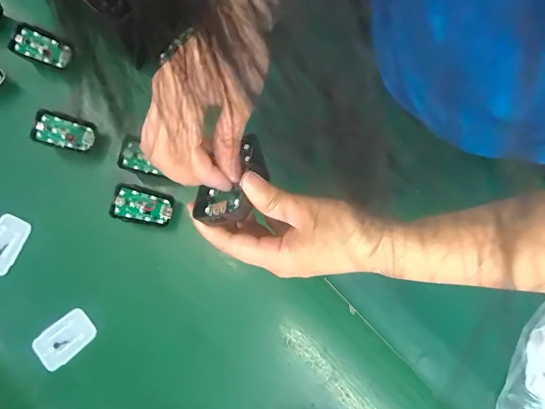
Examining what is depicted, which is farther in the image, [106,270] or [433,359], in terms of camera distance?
[106,270]

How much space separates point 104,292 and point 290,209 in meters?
0.570

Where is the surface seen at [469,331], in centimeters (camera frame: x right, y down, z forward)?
(24.6, 15.8, 44.9)

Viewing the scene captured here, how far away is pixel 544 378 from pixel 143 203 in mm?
509

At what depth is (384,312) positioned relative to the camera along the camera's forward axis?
0.444m

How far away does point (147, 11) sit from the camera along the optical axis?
1.481ft

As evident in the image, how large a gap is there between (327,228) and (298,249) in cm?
2.3

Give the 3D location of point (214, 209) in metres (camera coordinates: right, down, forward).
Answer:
(-0.039, 0.004, 0.240)

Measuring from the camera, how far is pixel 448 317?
45.2 centimetres

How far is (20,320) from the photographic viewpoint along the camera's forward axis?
1.886ft

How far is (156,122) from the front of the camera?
0.222 meters

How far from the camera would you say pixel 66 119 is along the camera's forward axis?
0.442 meters

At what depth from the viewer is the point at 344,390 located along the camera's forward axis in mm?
422

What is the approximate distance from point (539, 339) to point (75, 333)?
551mm

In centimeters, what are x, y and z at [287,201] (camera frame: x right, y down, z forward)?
(1.0, -0.2, 23.6)

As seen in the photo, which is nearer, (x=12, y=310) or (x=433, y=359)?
(x=433, y=359)

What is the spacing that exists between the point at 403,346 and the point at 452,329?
0.067 m

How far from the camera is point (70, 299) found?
639 millimetres

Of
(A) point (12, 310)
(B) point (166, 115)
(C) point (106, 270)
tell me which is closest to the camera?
(B) point (166, 115)

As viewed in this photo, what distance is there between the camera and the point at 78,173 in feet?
2.316

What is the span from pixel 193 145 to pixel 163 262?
1.899 feet

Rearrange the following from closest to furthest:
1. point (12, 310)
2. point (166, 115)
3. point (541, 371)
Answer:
point (166, 115), point (541, 371), point (12, 310)

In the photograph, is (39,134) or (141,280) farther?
(141,280)
